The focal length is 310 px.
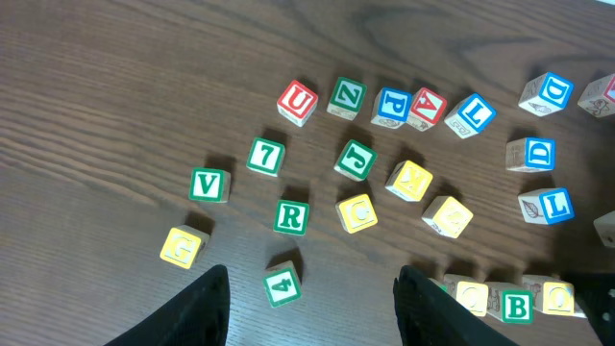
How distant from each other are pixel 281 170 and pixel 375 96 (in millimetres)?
128

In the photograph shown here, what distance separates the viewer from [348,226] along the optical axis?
11.51 inches

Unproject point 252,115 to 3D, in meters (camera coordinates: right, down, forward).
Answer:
(-0.061, -0.060, 0.329)

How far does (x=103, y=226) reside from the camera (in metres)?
0.312

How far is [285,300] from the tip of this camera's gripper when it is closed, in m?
0.207

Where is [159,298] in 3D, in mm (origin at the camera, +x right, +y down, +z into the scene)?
(-150, 125, 309)

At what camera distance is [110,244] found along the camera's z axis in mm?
311

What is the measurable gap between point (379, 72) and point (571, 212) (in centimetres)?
23.6

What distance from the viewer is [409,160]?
33.1 centimetres

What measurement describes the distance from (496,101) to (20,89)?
1.659 ft

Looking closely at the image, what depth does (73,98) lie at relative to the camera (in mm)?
322

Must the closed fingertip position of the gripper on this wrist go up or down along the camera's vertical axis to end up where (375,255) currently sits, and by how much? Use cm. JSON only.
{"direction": "down", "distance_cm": 5.1}

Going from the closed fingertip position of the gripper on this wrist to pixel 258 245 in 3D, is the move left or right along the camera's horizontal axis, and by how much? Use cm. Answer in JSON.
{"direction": "left", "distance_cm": 5.2}

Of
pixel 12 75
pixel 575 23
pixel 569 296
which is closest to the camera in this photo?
pixel 569 296

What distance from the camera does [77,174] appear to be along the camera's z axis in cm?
31.6

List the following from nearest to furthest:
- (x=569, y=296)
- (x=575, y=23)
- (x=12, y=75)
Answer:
(x=569, y=296)
(x=12, y=75)
(x=575, y=23)

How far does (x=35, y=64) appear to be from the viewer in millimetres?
324

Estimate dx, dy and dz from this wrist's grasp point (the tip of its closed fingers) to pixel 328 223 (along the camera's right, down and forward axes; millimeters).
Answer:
(20, 18, 227)

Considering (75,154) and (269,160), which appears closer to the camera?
(269,160)

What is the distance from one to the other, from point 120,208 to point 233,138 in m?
0.133

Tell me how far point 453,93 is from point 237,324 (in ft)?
1.085

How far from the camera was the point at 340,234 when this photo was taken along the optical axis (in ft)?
1.054

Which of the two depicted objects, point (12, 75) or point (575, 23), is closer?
point (12, 75)

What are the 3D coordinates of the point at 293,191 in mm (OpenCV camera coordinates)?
(-17, 19, 323)

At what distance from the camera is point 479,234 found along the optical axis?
0.327m

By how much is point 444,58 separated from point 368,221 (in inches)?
7.95

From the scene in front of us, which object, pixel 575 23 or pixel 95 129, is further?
pixel 575 23
